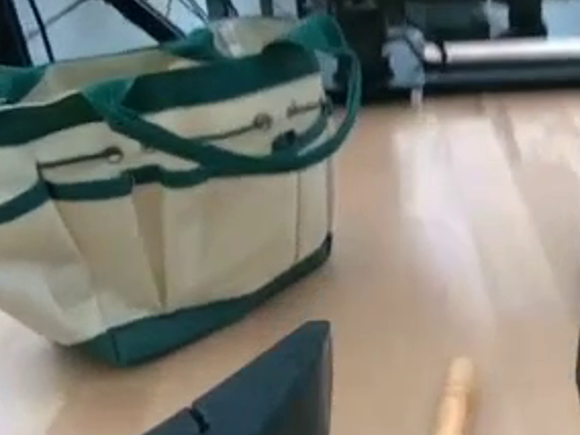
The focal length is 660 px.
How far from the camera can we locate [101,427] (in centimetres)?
34.4

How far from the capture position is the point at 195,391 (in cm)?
35.8

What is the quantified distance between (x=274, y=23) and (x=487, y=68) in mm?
375

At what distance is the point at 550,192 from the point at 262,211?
249 millimetres

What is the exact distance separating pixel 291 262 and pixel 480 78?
0.38 m

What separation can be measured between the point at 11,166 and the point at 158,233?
7.3 cm

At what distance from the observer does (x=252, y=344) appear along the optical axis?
38.5cm

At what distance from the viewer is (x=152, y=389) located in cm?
36.3

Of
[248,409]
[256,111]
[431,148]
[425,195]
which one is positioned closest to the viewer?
[248,409]

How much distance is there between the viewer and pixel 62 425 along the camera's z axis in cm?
34.8

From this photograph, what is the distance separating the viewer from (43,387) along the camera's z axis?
376 mm

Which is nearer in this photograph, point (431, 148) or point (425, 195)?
point (425, 195)

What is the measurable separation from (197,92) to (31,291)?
12.8 cm

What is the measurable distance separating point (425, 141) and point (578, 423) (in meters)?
0.34

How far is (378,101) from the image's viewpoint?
690mm

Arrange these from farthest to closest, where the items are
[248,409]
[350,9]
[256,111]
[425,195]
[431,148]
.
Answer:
1. [431,148]
2. [425,195]
3. [350,9]
4. [256,111]
5. [248,409]

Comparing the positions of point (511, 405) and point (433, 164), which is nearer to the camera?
point (511, 405)

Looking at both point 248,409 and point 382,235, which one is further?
point 382,235

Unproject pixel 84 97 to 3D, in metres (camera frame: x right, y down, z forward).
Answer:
(-0.091, -0.054, 0.323)

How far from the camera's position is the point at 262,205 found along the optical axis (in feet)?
1.21

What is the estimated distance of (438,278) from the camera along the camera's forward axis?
41.6 centimetres

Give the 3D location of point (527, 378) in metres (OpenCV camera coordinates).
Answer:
(0.125, 0.085, 0.331)

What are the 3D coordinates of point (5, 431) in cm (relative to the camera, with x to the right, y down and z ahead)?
(-13.9, 10.7, 35.1)
